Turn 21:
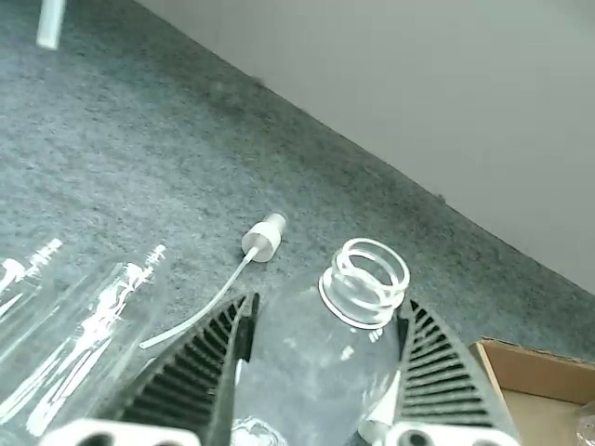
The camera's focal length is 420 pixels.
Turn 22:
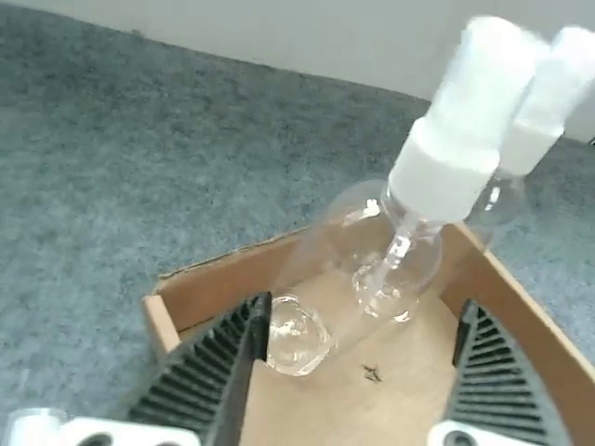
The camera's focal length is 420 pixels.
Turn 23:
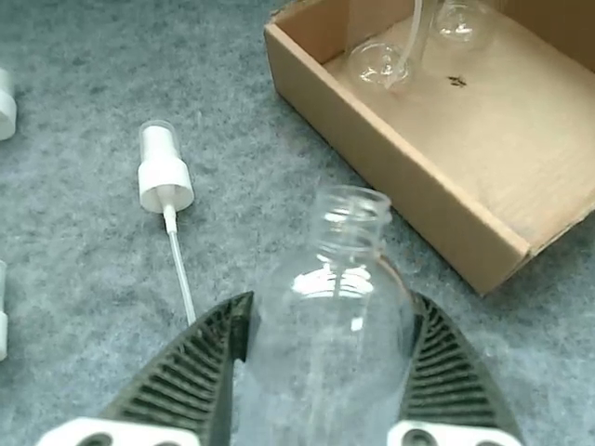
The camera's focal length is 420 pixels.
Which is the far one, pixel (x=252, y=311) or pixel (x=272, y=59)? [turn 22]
Pixel (x=272, y=59)
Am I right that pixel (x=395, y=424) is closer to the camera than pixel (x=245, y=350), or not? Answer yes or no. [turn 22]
No
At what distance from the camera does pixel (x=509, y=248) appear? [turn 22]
0.279 m
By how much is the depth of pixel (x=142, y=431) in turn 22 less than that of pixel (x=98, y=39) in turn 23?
0.187 m
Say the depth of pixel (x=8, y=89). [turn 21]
0.308 m
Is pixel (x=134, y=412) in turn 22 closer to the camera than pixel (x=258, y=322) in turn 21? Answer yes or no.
Yes
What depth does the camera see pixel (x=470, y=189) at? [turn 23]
0.199 m
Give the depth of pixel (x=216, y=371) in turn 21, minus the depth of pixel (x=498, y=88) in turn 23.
-0.133 m
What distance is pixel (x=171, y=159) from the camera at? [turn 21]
0.325 m
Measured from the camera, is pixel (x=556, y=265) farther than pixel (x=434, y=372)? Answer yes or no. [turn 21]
Yes
